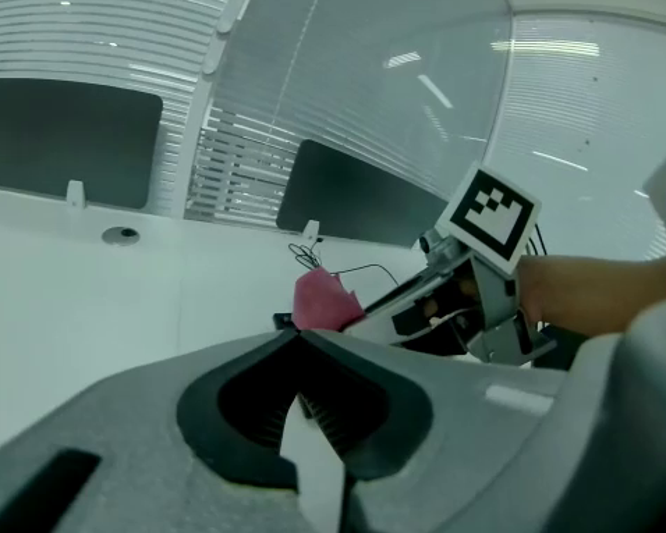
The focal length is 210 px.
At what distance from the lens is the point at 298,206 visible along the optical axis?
20.38 inches

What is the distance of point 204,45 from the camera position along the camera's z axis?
221 mm

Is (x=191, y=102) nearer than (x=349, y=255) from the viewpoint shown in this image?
Yes

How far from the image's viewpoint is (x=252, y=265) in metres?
0.371

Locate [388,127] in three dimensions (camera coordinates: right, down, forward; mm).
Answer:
(187, -425, 567)

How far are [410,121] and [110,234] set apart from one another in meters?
0.866

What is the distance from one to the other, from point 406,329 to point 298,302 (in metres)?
0.098

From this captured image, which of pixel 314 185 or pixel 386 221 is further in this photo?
pixel 386 221

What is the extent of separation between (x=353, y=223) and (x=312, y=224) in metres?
0.148

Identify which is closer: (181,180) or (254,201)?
(181,180)

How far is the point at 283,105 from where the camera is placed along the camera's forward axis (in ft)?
1.278

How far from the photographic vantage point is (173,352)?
0.175m

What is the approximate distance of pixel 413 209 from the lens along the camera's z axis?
30.75 inches

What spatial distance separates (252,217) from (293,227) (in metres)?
0.110

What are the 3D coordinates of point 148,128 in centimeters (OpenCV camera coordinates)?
(-33.9, -24.7, 24.4)

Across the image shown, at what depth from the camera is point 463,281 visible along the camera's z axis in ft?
0.515

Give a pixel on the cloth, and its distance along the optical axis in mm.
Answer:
(325,302), 200 mm

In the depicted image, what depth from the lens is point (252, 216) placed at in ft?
1.619
